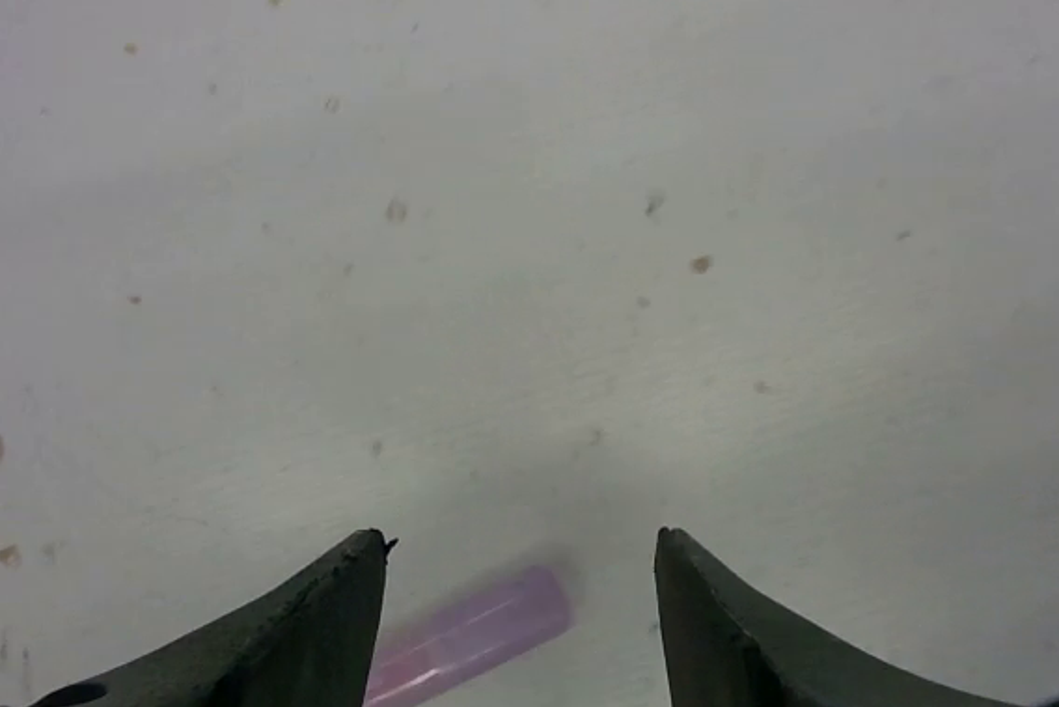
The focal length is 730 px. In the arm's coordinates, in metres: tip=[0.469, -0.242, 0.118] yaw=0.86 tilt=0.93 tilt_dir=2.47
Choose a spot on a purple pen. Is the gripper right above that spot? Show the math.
Purple pen: pixel (478, 631)
Spot straight below the gripper: (555, 519)
Error right in the picture ≈ -0.026 m
Error up in the picture ≈ -0.038 m
Picture right, in the arm's axes = (cos(yaw), sin(yaw)) = (cos(0.86), sin(0.86)) = (0.652, 0.758)
Picture up, in the arm's axes = (-sin(yaw), cos(yaw)) = (-0.758, 0.652)
Move = error right × picture right + error up × picture up = -0.026 × (0.652, 0.758) + (-0.038) × (-0.758, 0.652) = (0.012, -0.044) m
Target = tip + move = (0.469, -0.242) + (0.012, -0.044) = (0.481, -0.286) m
Length of the move = √(0.012² + (-0.044)²) = 0.046 m
Lined up (within 0.02 m)? 0.046 ≥ 0.02, so no
